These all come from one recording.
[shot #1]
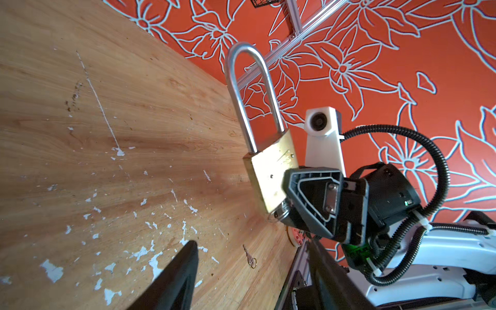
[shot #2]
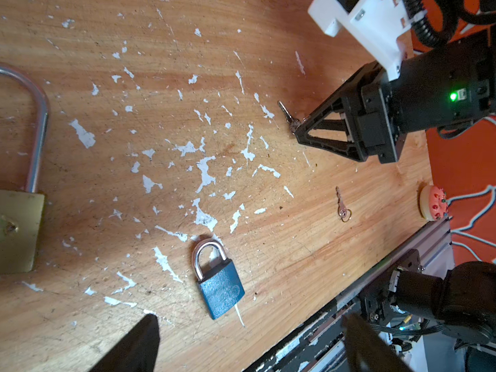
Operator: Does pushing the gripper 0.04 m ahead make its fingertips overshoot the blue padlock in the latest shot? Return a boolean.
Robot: false
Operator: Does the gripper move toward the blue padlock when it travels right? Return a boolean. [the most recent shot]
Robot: false
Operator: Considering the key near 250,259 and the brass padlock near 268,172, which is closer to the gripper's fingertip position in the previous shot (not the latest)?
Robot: the brass padlock
